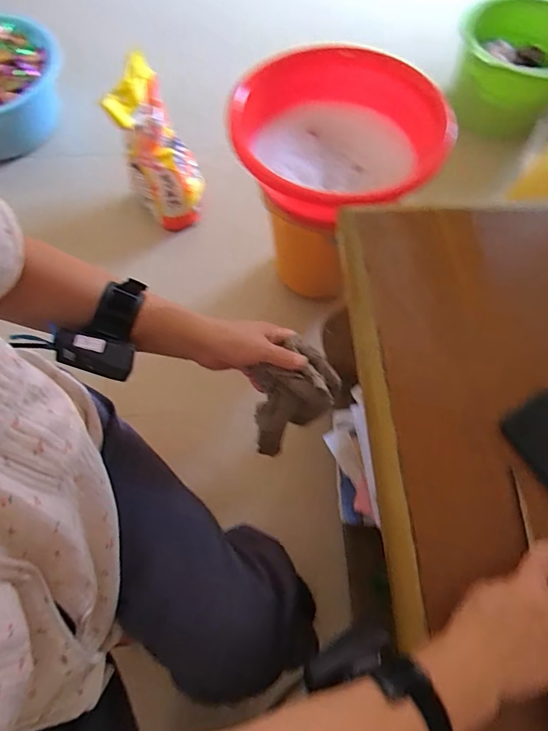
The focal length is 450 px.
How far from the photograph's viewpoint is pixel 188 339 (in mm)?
454

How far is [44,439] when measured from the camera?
28.8 centimetres

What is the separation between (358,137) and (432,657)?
82.4 cm

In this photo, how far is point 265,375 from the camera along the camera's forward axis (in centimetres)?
48.6

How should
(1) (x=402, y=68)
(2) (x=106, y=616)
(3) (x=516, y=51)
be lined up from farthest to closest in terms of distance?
(3) (x=516, y=51)
(1) (x=402, y=68)
(2) (x=106, y=616)

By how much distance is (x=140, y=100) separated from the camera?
1.04m

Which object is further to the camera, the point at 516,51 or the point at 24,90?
the point at 516,51

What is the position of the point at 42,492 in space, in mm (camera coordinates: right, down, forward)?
(-150, 82, 290)

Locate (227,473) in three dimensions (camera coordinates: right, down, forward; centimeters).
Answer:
(-11.0, 25.8, 107.0)

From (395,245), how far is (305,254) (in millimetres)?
530

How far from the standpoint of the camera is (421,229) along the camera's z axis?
0.57 m

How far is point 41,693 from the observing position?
0.34 metres

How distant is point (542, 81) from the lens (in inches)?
46.22

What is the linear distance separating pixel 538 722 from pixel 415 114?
875mm

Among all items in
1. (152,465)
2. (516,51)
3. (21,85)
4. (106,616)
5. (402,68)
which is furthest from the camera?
(516,51)

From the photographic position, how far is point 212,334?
0.45 metres

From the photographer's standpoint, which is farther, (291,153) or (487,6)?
(487,6)

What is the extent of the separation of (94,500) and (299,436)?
0.75 metres

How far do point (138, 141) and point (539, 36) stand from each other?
1193 mm

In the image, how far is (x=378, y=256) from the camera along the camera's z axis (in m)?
0.56

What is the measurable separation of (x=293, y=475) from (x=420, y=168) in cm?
68.6

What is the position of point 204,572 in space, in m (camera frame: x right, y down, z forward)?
(-0.070, 0.207, 0.449)

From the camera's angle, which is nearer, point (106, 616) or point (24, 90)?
point (106, 616)
